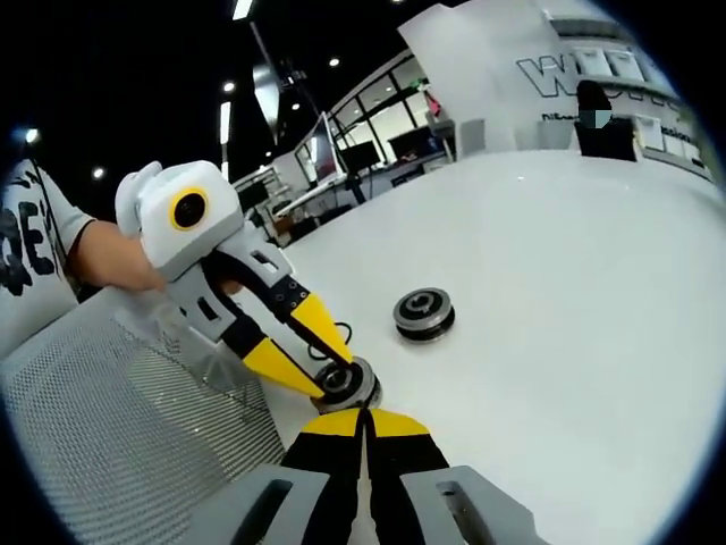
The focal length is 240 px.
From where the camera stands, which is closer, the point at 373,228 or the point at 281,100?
the point at 373,228

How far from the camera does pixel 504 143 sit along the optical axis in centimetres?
174.0

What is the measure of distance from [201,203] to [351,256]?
263 mm

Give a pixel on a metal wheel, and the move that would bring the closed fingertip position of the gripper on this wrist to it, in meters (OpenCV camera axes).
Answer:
(346, 383), offset (-0.014, -0.009, 0.002)

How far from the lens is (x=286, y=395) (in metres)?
0.162

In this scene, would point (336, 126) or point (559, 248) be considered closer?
point (559, 248)

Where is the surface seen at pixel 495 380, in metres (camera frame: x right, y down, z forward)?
(0.070, 0.050, 0.109)

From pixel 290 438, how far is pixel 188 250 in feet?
0.435

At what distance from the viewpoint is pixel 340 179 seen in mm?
730

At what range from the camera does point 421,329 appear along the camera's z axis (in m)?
0.148

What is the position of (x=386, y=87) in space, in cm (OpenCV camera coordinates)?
(32.4, -308.3, 272.6)

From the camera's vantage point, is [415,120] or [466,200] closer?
[466,200]

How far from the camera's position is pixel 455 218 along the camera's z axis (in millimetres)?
331

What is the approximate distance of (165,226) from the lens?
0.096m

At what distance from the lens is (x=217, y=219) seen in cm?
12.1

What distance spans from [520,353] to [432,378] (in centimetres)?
5.4

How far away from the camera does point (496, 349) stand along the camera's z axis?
0.126 meters

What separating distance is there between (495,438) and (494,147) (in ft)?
8.571
